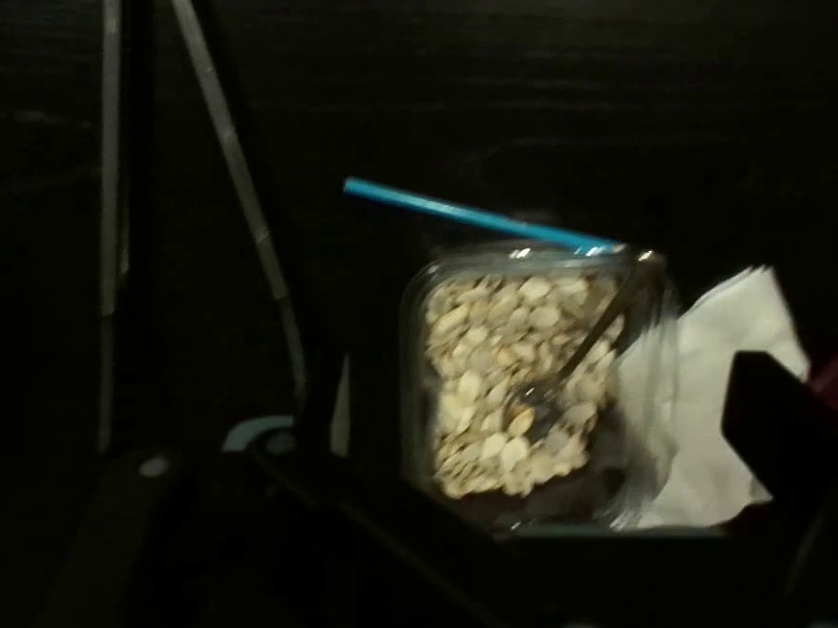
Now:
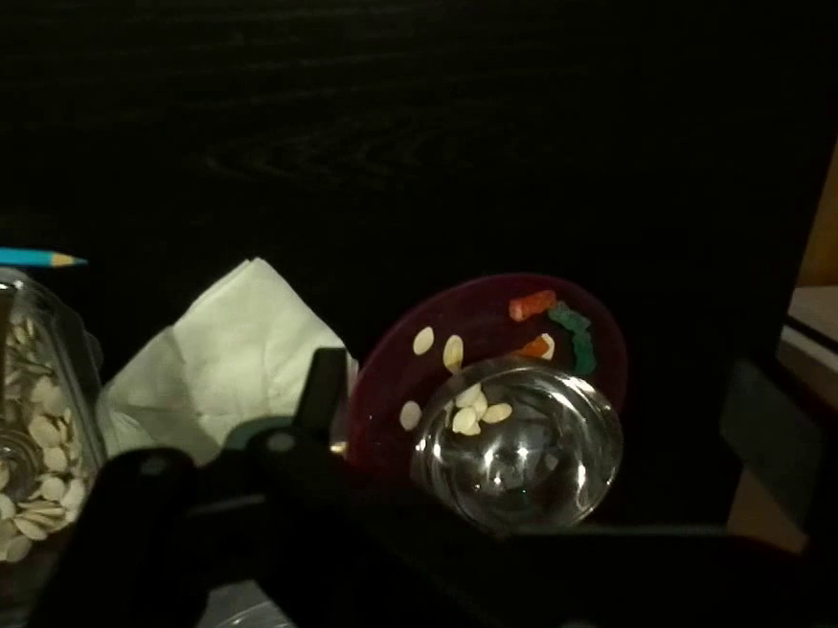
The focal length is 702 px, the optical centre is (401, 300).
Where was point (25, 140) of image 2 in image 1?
[628, 156]
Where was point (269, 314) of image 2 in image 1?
[755, 319]
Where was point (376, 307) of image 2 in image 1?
out of view
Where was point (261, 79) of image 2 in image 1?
[811, 123]
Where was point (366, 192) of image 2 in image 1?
out of view
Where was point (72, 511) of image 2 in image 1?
[565, 463]
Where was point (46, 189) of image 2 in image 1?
[628, 195]
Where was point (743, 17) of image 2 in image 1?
out of view
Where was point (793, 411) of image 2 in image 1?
on the gripper
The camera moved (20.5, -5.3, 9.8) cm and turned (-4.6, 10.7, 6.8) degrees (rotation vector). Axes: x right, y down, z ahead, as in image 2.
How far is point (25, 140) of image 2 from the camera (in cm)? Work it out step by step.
In image 1: (628, 156)
Lens distortion: small
With the camera's turn undone = (628, 156) rotated by (4.6, -10.7, -6.8) degrees = (472, 85)
Shift in x = 472 - 25 = 447 px
Pixels from centre = 472 - 401 = 71 px
Depth = (focal length * move right - pixels from centre * move ahead) / shift = (702 * 20.5 - 71 * 9.8) / 447 = (14391 - 695.8) / 447 = 13695.2 / 447 = 30.6 cm
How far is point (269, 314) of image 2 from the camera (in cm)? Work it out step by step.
In image 1: (755, 319)
Lens distortion: small
With the camera's turn undone = (755, 319) rotated by (4.6, -10.7, -6.8) degrees = (601, 231)
Shift in x = 601 - 269 = 332 px
Pixels from centre = 601 - 401 = 200 px
Depth = (focal length * move right - pixels from centre * move ahead) / shift = (702 * 20.5 - 200 * 9.8) / 332 = (14391 - 1960) / 332 = 12431 / 332 = 37.4 cm
